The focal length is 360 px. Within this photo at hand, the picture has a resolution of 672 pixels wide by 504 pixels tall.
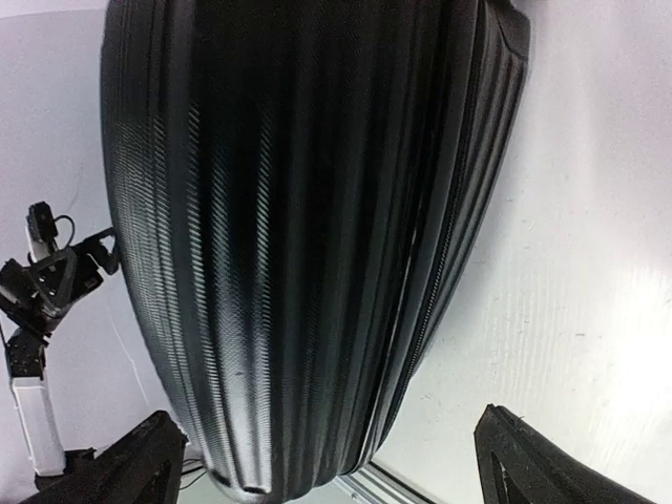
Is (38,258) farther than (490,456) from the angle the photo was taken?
Yes

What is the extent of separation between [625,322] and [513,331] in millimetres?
86

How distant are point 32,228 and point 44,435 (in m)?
0.32

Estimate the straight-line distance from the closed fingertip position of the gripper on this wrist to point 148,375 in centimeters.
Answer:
76.6

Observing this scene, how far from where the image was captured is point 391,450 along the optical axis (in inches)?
15.19

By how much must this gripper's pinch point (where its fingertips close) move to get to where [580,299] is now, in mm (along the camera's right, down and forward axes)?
(164, -21, 102)

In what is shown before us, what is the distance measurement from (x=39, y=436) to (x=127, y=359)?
295 mm

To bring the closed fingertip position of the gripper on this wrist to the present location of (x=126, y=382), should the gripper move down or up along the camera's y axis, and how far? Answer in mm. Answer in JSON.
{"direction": "down", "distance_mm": 234}

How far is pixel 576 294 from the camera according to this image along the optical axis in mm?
198

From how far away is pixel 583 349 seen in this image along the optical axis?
0.20 m

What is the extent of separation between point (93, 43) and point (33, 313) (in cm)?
50.3

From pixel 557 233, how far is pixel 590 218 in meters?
0.03

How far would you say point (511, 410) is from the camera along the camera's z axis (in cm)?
24.9

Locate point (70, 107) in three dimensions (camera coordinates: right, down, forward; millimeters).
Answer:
(-479, -271, 515)

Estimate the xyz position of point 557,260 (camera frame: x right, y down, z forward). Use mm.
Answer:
(151, 5, 207)

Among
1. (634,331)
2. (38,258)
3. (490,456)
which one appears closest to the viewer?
(490,456)

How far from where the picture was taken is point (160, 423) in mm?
86

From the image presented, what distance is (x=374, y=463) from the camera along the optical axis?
0.42 meters

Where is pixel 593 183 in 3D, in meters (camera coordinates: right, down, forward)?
(0.162, -0.043, 0.177)

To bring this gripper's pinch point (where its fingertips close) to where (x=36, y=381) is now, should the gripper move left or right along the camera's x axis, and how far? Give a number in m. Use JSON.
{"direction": "left", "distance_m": 0.429}

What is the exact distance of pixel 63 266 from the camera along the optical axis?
1.122 feet

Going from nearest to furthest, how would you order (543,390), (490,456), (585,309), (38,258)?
(490,456) < (585,309) < (543,390) < (38,258)

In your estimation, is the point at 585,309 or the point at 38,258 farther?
the point at 38,258

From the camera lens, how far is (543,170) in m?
0.20

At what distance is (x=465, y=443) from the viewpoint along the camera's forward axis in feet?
0.96

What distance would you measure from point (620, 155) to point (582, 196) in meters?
0.04

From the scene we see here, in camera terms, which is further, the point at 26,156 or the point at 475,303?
the point at 26,156
